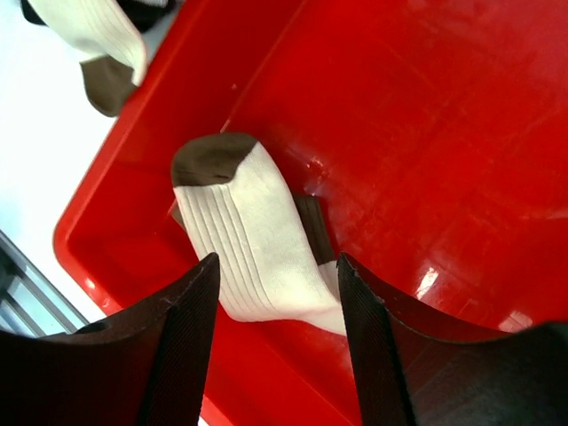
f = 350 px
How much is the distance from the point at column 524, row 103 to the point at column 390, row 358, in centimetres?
Approximately 19.4cm.

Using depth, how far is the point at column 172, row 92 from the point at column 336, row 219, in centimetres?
Roughly 13.1cm.

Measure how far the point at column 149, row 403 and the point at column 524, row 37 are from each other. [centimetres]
That's roughly 25.5cm.

